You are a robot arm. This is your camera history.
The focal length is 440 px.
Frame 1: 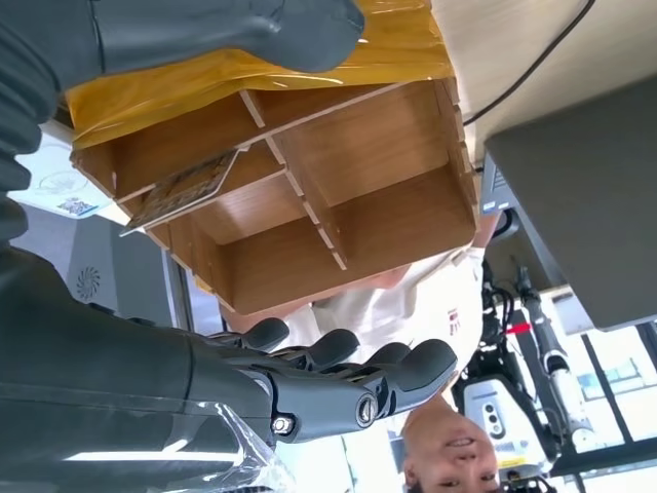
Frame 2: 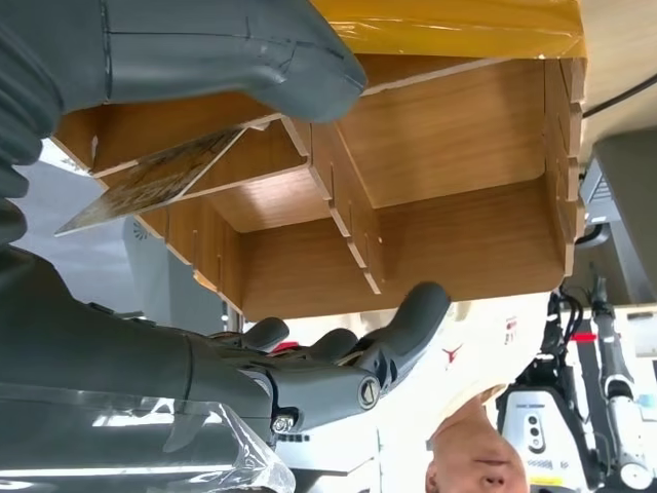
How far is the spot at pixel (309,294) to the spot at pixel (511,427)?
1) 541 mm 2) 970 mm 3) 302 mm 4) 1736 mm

4) 1736 mm

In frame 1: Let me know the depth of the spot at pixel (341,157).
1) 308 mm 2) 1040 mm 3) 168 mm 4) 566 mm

1) 308 mm

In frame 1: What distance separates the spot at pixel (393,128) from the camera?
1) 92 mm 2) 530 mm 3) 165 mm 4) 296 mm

4) 296 mm

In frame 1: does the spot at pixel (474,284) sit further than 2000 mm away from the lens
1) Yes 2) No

2) No

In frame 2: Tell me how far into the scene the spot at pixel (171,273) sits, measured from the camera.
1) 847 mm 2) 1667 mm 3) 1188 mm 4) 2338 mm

3) 1188 mm

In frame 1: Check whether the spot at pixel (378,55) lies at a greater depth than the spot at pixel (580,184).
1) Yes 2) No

2) No

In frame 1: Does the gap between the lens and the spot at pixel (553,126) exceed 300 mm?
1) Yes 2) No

1) Yes

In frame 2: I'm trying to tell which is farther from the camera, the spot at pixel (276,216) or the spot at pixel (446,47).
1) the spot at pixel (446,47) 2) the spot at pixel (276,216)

2) the spot at pixel (276,216)

